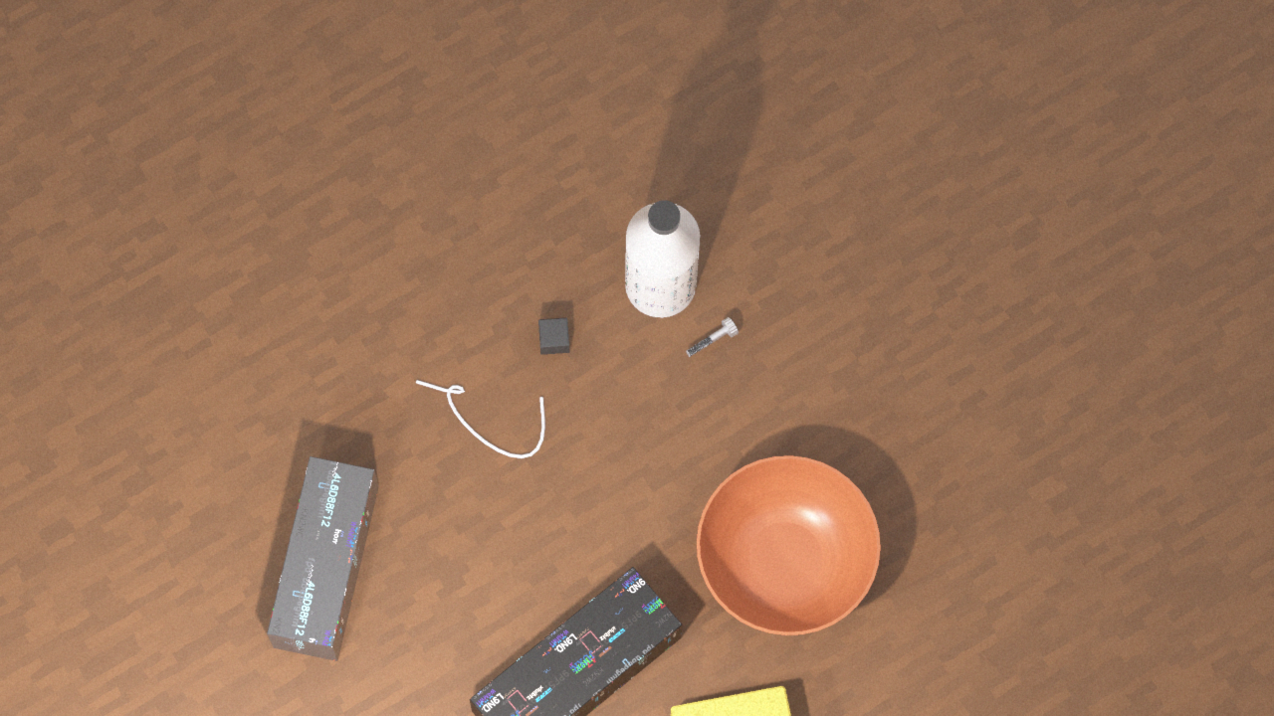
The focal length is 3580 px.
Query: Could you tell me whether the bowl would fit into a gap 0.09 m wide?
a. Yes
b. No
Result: b
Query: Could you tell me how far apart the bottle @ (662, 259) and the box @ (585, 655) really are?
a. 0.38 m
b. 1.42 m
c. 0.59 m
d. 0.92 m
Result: a
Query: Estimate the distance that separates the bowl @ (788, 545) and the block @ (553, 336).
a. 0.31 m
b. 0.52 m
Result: a
